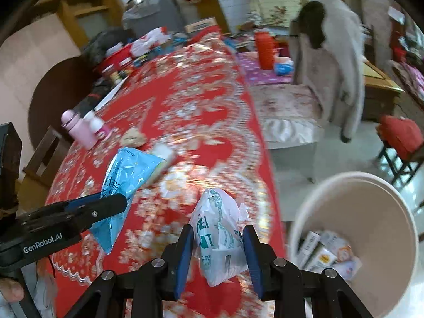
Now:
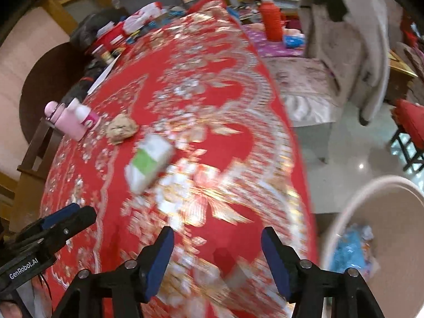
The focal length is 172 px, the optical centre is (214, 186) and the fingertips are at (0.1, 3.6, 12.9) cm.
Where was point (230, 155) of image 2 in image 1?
[216, 158]
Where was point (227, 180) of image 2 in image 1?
[212, 174]
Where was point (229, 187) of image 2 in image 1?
[213, 178]
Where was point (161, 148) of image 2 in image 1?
[166, 154]
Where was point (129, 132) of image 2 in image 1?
[140, 143]
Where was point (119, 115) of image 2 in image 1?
[131, 129]
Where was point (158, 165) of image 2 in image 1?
[163, 166]
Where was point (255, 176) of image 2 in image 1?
[232, 170]
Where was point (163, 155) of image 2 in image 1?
[167, 158]
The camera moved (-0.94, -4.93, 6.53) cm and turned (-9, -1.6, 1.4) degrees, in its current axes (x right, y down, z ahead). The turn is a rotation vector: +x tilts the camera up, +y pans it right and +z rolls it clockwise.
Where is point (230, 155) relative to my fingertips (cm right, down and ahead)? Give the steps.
In image 1: (216, 158)
Lens distortion: small
Without the rotation = (216, 158) rotated by (9, 1.6, -1.4) degrees = (220, 129)
Parallax in y = 129 - 155 = -26 px
Pixels from centre = 129 - 186 = -57 px
Depth = (focal length · move down - pixels from centre · move ahead) / parallax = (172 · (-4.93) - (-57) · 6.53) / (-26) = (-847.96 - (-372.21)) / (-26) = -475.75 / (-26) = 18.3 cm
Right of the camera = (x - centre x) · depth / focal length = (230 - 214) · 18.3 / 172 = 1.7 cm
Down from the camera = (y - centre y) · depth / focal length = (155 - 186) · 18.3 / 172 = -3.3 cm
Offset = (right, down, depth) - fingertips = (1.7, -3.3, 18.3) - (0.1, 3.6, 12.9) = (1.6, -6.9, 5.4) cm
Between the fingers? no
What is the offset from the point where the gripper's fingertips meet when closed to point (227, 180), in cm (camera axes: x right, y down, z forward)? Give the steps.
In image 1: (212, 174)
Lens distortion: small
Without the rotation = (212, 174) rotated by (9, 1.6, -1.4) degrees = (216, 146)
Parallax in y = 146 - 180 = -34 px
Pixels from centre = 146 - 186 = -40 px
Depth = (focal length · move down - pixels from centre · move ahead) / parallax = (172 · (-4.93) - (-40) · 6.53) / (-34) = (-847.96 - (-261.2)) / (-34) = -586.76 / (-34) = 17.3 cm
Right of the camera = (x - centre x) · depth / focal length = (227 - 214) · 17.3 / 172 = 1.3 cm
Down from the camera = (y - centre y) · depth / focal length = (180 - 186) · 17.3 / 172 = -0.6 cm
Offset = (right, down, depth) - fingertips = (1.3, -0.6, 17.3) - (0.1, 3.6, 12.9) = (1.2, -4.2, 4.4) cm
Between the fingers? no
